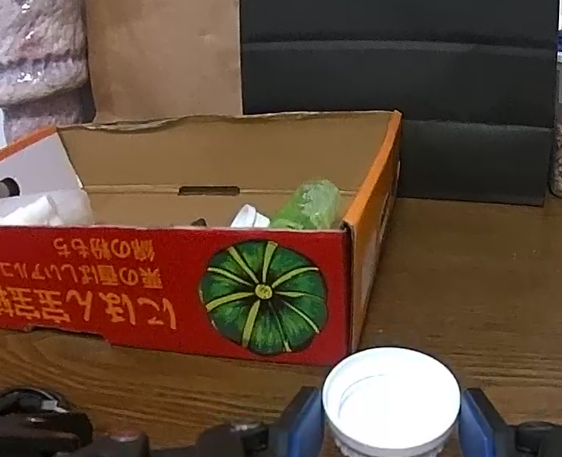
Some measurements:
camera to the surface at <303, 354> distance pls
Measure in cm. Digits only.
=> 24.9
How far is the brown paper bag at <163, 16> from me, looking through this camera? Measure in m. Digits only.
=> 0.509
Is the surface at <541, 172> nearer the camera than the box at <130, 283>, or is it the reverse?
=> box at <130, 283>
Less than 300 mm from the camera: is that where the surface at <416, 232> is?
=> No
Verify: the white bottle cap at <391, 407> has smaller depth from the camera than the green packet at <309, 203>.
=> Yes
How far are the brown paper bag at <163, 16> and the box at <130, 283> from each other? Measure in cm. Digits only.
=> 34.4
